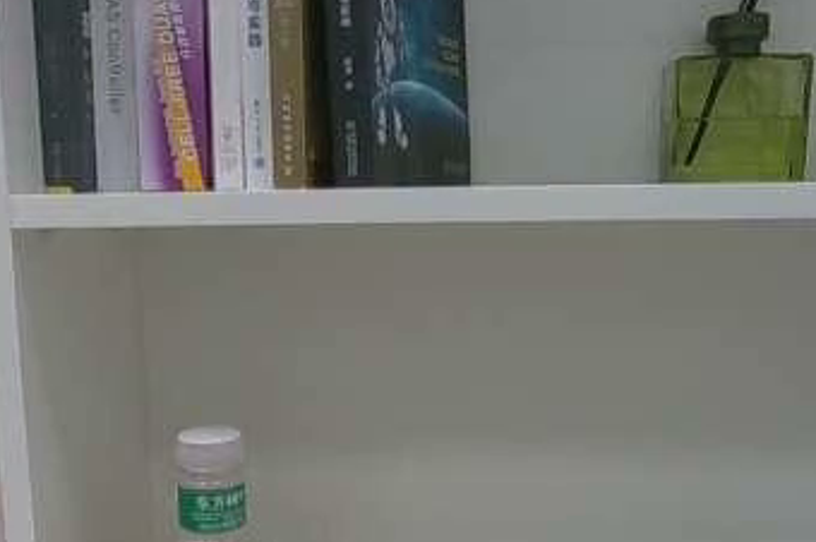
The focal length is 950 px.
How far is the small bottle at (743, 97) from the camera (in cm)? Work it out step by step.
True size ≈ 9.4 cm
Edges: (668, 97), (810, 97)
Size in pixels = 810 − 668 = 142 px
Depth = focal length × true size / size in pixels = 950 × 9.4 / 142 = 62.9 cm
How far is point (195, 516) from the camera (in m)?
0.56
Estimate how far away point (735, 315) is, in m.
0.72
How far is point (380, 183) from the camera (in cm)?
54.5
